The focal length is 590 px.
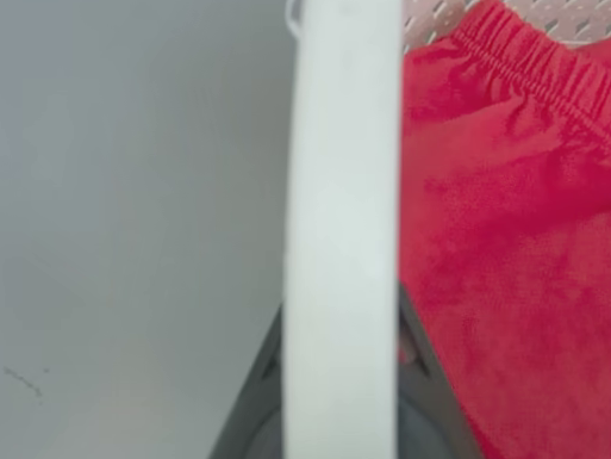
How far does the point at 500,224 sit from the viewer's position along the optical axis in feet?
0.472

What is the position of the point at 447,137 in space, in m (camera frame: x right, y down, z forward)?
(0.035, -0.023, 0.143)

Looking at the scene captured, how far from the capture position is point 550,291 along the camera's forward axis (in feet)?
0.440

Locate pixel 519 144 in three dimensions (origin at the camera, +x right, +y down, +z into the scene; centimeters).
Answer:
(5.2, -2.1, 14.1)

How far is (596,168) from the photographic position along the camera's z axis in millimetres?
140

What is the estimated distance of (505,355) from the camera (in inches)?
5.17

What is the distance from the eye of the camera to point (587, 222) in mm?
137

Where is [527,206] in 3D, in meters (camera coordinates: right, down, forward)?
(0.055, -0.006, 0.143)

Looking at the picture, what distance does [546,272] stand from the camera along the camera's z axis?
0.136m

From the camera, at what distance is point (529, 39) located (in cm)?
14.4

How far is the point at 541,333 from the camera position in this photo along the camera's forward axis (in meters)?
0.131

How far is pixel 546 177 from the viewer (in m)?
0.141
